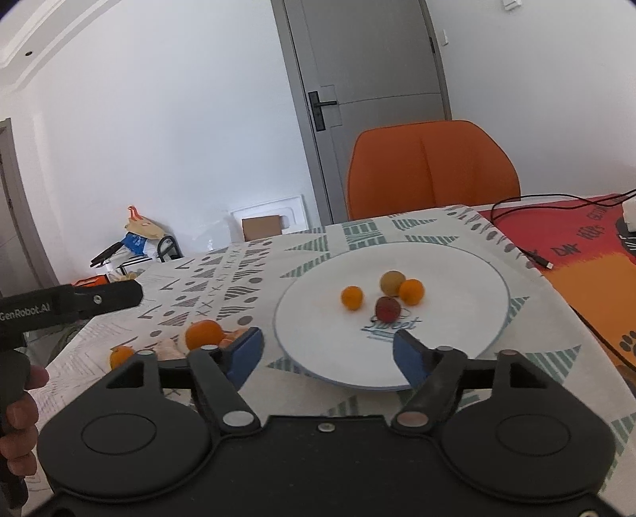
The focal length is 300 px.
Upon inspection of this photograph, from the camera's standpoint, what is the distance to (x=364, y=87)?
141.9cm

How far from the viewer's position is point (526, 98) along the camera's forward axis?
0.750 m

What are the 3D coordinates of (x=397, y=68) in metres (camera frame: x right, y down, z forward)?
(0.395, -1.076, 1.361)

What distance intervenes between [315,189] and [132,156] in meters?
1.253

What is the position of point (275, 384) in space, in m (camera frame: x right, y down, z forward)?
(-0.042, 0.100, 0.228)

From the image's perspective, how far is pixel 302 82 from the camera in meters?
1.412

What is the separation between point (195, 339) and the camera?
0.866 feet

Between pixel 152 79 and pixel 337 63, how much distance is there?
115.0cm

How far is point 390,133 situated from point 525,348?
0.680m

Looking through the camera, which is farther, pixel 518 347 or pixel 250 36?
pixel 250 36

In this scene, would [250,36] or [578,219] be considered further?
[250,36]

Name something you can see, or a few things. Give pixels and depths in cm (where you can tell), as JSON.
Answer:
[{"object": "orange chair", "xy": [433, 171], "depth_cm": 73.6}, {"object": "dark red fruit", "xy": [386, 309], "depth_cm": 25.7}, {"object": "smaller orange", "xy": [121, 356]}, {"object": "yellow-green fruit", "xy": [392, 281], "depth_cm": 29.0}, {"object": "white plate", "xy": [457, 275], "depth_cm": 27.3}, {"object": "black cable", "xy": [533, 255]}]

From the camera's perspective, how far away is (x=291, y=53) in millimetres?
1330

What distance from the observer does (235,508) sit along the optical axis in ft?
0.108

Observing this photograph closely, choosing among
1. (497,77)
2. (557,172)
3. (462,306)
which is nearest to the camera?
(462,306)

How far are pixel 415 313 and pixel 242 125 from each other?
160.1 cm

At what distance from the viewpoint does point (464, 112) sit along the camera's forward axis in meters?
1.283

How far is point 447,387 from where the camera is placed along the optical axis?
2.66 inches
